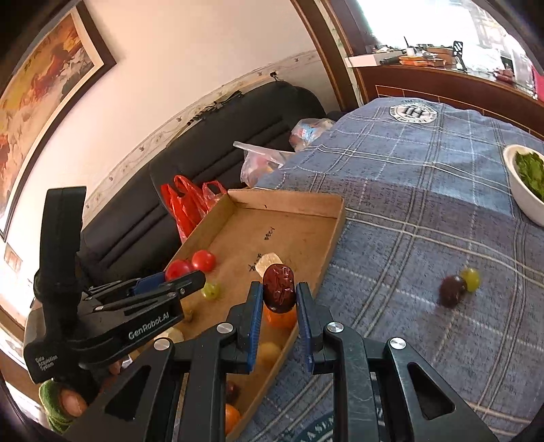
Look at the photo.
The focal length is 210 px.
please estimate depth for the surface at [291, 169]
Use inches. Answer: That's 15.3in.
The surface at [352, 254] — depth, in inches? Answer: Somewhere near 9.0in.
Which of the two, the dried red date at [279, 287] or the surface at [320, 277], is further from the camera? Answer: I'd go with the surface at [320, 277].
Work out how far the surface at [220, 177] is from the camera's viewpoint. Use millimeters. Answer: Looks like 1039mm.
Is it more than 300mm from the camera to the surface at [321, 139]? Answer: Yes.
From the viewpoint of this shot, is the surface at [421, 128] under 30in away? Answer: Yes.
